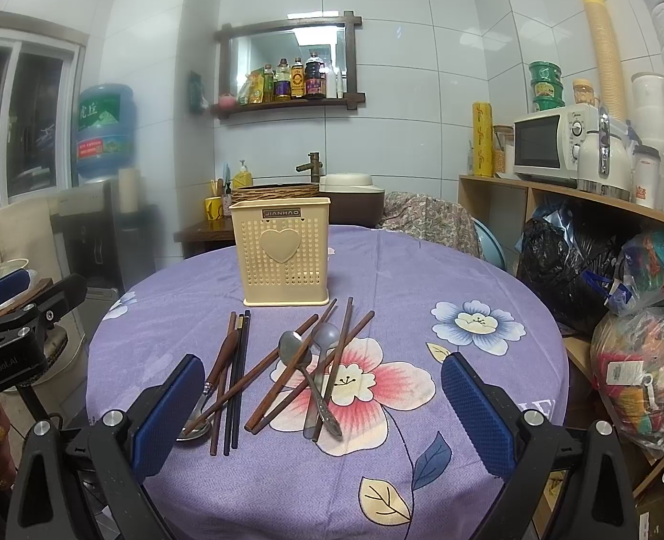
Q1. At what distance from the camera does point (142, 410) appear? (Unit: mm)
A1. Approximately 65 mm.

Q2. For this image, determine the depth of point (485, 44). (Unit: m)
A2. 1.091 m or so.

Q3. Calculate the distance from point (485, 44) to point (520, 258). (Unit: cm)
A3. Straight line: 125.5 cm.

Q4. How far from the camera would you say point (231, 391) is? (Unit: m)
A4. Depth: 0.251 m.

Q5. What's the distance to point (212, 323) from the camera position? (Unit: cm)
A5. Looks like 38.7 cm.

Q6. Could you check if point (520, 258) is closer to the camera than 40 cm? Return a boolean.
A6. False

